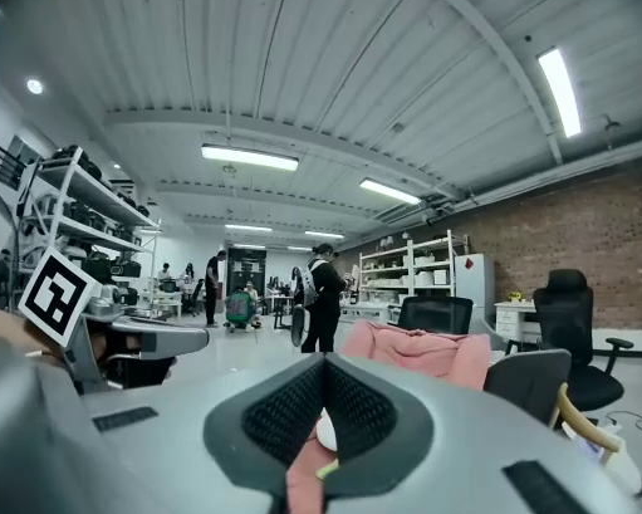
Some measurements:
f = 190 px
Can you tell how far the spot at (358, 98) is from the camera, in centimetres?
156.5 cm, roughly.
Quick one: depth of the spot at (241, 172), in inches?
Roughly 117.8 in from the viewpoint.
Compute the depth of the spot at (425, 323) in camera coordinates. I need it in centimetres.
105.6 cm, roughly.
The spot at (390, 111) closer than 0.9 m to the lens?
no
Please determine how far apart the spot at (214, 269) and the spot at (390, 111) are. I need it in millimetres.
About 3875 mm apart.
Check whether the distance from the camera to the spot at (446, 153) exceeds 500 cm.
no
